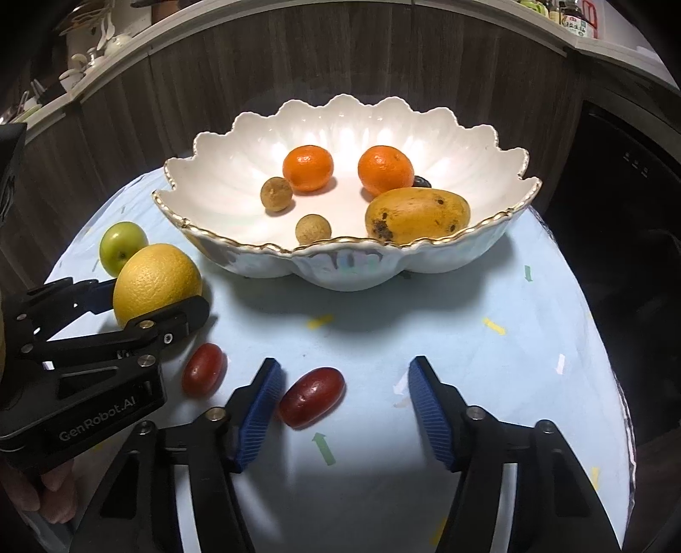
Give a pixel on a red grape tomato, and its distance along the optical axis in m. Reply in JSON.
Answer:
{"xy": [311, 397], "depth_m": 0.105}

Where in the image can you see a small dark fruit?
(422,182)

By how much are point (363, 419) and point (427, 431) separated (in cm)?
3.3

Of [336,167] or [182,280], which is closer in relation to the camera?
[182,280]

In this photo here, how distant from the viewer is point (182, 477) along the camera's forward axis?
8.6cm

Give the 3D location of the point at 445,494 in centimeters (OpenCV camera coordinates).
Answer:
(4.4, 8.8, 8.3)

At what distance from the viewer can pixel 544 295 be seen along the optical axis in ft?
0.46

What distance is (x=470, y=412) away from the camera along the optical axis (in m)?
0.07

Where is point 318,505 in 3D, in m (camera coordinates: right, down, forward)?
(-0.011, 0.090, 0.085)

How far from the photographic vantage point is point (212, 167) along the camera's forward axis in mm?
199

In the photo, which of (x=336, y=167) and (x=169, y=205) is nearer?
(x=169, y=205)

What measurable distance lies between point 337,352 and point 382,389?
0.03 m

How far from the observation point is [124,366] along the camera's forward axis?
0.212 feet

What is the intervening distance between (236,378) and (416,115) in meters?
0.31

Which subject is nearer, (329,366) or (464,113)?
(329,366)

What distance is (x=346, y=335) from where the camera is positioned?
0.454ft

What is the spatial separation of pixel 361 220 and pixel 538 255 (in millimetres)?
143

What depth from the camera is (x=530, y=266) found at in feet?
0.52

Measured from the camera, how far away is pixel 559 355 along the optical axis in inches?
4.47

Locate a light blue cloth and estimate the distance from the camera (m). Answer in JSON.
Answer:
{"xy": [489, 383], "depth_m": 0.114}
